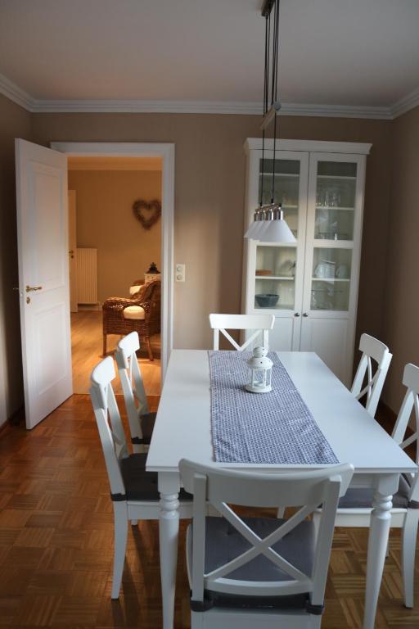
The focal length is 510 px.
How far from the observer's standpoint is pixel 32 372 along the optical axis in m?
3.66

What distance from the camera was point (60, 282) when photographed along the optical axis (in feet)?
13.5

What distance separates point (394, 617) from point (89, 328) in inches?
234

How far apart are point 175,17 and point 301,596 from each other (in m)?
2.51

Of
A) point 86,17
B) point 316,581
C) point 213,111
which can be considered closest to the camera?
point 316,581

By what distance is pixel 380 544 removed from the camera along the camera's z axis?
1.73 m

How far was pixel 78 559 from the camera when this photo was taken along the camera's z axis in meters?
2.28

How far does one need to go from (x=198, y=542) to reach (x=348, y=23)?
96.2 inches

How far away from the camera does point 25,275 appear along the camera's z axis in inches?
139

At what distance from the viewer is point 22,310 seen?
3533 mm

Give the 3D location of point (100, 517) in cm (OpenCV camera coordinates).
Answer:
(-55, 103, 261)

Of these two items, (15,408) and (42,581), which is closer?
(42,581)

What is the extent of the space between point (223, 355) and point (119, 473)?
3.99ft

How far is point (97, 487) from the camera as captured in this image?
9.50ft

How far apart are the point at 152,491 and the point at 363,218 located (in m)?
3.04

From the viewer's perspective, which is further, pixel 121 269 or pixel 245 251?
pixel 121 269

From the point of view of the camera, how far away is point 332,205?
13.0 feet

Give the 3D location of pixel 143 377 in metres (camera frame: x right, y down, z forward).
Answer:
(-0.64, 0.61, 5.02)

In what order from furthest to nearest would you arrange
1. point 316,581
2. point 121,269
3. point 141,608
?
point 121,269 → point 141,608 → point 316,581

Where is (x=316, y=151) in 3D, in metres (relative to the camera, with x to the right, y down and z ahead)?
(0.79, -1.21, 3.83)

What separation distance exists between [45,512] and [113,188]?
22.5ft

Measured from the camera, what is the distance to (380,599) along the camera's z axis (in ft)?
6.81

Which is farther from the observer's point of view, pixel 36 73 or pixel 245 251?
pixel 245 251
